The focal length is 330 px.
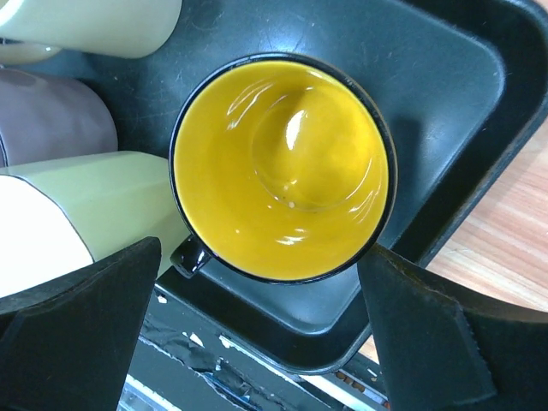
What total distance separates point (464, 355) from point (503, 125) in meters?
0.136

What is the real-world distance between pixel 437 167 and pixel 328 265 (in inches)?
3.87

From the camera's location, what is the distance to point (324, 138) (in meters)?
0.168

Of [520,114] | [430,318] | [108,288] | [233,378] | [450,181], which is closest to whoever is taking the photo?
[430,318]

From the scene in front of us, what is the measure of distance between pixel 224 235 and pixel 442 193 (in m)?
0.122

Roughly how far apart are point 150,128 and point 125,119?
0.021 meters

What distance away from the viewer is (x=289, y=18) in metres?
0.186

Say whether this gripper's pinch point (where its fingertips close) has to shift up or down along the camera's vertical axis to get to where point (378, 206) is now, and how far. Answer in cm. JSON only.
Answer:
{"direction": "up", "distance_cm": 1.8}

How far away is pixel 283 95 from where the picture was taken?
0.158 meters

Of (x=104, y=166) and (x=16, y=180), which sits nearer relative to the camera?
(x=16, y=180)

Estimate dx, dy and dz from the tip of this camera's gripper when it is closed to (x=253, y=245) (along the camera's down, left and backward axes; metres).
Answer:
(-0.001, 0.002, -0.002)

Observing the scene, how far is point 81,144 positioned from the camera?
0.660 feet

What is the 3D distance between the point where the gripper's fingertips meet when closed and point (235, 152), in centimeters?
4.7

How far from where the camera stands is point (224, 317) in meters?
0.235

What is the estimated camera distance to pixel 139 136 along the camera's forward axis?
0.769 ft

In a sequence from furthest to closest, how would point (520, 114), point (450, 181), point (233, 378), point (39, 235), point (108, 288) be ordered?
point (233, 378), point (450, 181), point (520, 114), point (39, 235), point (108, 288)

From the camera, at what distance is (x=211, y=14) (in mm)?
197

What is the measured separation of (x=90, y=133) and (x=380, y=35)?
181 millimetres

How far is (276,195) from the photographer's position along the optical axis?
17.7cm

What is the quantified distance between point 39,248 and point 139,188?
0.172 feet

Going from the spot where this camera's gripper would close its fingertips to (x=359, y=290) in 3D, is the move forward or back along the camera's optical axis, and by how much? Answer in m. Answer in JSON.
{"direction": "forward", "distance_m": 0.069}

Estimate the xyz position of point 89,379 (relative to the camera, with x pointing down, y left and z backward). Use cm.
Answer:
(5.0, 5.2, -9.4)

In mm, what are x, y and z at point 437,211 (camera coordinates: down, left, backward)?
(4, -91, -182)

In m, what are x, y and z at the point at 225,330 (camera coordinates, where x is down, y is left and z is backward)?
(0.088, 0.032, -0.230)

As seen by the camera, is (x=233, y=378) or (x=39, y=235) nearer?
(x=39, y=235)

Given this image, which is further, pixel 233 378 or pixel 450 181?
pixel 233 378

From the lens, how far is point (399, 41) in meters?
0.174
